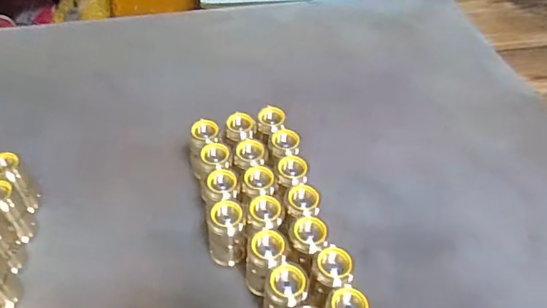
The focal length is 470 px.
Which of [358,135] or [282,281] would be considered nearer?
[282,281]

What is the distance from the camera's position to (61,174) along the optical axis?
480 mm

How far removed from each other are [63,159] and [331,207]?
28.6 centimetres

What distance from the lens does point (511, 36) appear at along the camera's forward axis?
2.304 feet

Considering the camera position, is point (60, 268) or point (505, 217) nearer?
point (60, 268)

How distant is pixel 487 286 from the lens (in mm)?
424

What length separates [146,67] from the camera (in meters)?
0.579

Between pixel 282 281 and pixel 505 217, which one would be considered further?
pixel 505 217

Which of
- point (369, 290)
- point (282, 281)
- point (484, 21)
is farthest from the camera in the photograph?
point (484, 21)

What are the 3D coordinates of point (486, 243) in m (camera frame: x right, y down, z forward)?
(0.193, 0.081, 0.451)

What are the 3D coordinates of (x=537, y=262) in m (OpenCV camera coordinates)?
(0.233, 0.096, 0.445)

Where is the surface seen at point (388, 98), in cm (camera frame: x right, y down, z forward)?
(13.3, -6.5, 56.6)

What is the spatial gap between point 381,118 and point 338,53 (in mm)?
122

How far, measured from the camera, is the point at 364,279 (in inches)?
16.60

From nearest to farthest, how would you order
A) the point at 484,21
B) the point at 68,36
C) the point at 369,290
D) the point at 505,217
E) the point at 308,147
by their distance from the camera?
the point at 369,290, the point at 505,217, the point at 308,147, the point at 68,36, the point at 484,21

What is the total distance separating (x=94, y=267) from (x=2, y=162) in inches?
4.95

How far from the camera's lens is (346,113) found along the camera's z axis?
55.8 cm

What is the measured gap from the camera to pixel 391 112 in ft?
1.823

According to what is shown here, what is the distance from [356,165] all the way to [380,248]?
0.105m

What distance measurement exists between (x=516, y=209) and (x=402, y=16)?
33.2 centimetres

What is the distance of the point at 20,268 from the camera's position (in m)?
0.404

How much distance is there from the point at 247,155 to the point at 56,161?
0.700 feet

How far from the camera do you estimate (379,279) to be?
42.2cm
